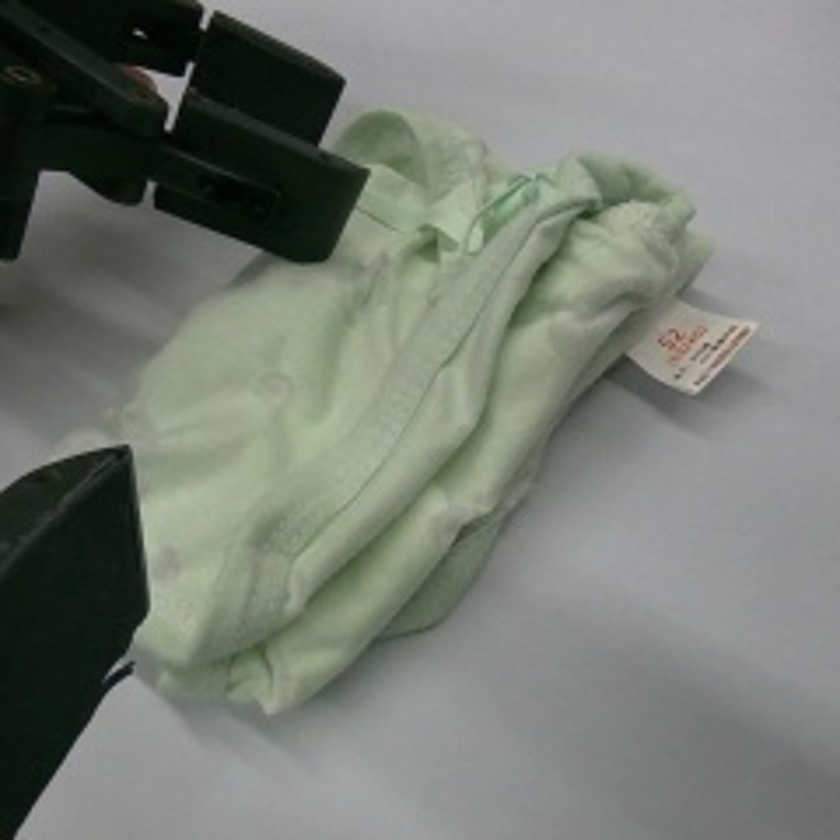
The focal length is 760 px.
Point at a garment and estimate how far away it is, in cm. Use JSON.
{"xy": [390, 435], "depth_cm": 14.6}
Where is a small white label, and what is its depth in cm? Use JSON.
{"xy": [691, 348], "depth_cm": 16.3}
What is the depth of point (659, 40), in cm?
24.4
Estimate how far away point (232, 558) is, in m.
0.13
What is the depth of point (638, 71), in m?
0.23
